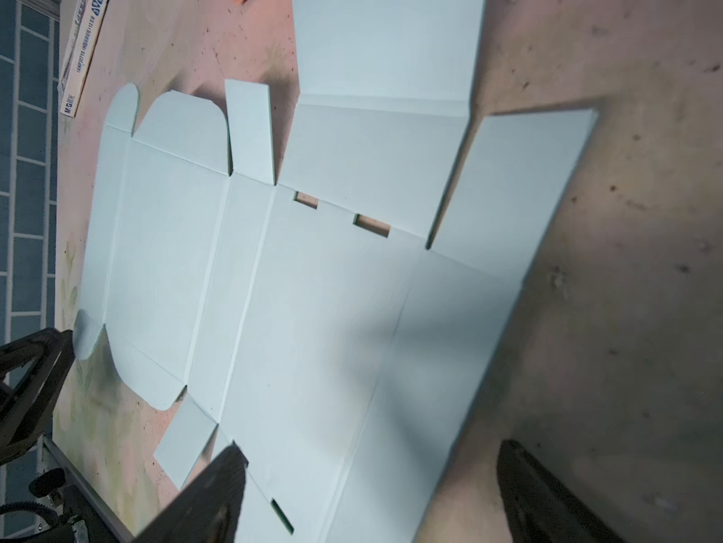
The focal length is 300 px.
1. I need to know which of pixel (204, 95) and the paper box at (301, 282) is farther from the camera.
pixel (204, 95)
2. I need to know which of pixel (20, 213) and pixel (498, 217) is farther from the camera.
pixel (20, 213)
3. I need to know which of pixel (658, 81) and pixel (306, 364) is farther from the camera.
pixel (306, 364)
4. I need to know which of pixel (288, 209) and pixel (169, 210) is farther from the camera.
pixel (169, 210)
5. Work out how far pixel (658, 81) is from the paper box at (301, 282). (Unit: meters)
0.139 m
